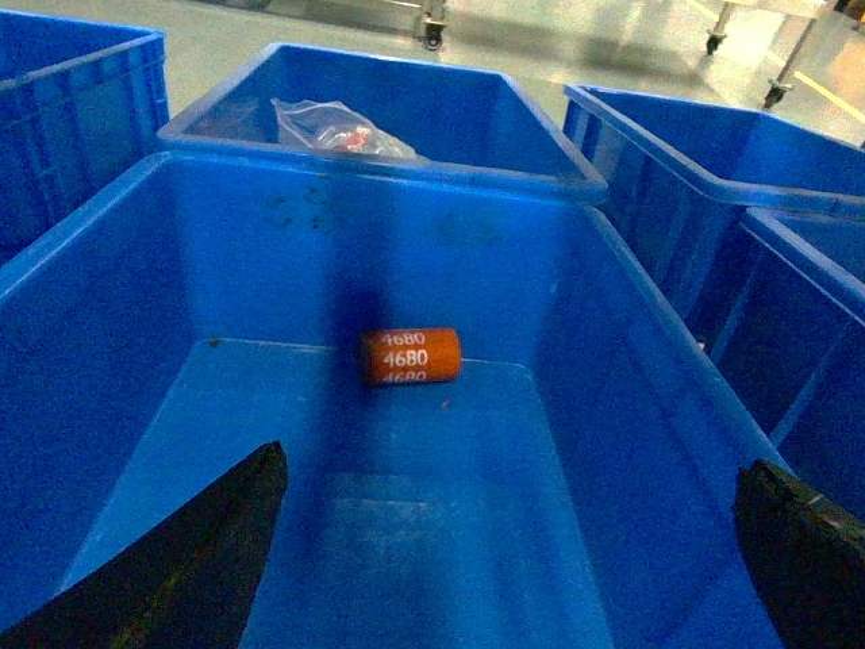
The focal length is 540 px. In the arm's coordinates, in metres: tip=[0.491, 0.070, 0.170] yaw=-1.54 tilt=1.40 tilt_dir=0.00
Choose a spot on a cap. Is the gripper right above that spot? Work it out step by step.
Cap: at (410, 358)
Where the gripper would land: below the image
Error right in the image ≈ -0.008 m
Error up in the image ≈ 0.258 m
Image right, in the arm's axes = (cos(yaw), sin(yaw)) = (cos(-1.54), sin(-1.54)) = (0.031, -1.000)
Image up, in the arm's axes = (-sin(yaw), cos(yaw)) = (1.000, 0.031)
Move = error right × image right + error up × image up = -0.008 × (0.031, -1.000) + 0.258 × (1.000, 0.031) = (0.258, 0.016) m
New position = tip + move = (0.491, 0.070) + (0.258, 0.016) = (0.749, 0.086) m
Distance to move = √(0.258² + 0.016²) = 0.258 m
Lined up (within 0.02 m)? 0.258 ≥ 0.02, so no
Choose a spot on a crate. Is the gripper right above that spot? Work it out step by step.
Crate: at (80, 310)
Where the gripper would land: below the image
Error right in the image ≈ -0.187 m
Error up in the image ≈ 0.161 m
Image right, in the arm's axes = (cos(yaw), sin(yaw)) = (cos(-1.54), sin(-1.54)) = (0.031, -1.000)
Image up, in the arm's axes = (-sin(yaw), cos(yaw)) = (1.000, 0.031)
Move = error right × image right + error up × image up = -0.187 × (0.031, -1.000) + 0.161 × (1.000, 0.031) = (0.155, 0.192) m
New position = tip + move = (0.491, 0.070) + (0.155, 0.192) = (0.646, 0.262) m
Distance to move = √(0.155² + 0.192²) = 0.247 m
Lined up (within 0.02 m)? 0.247 ≥ 0.02, so no
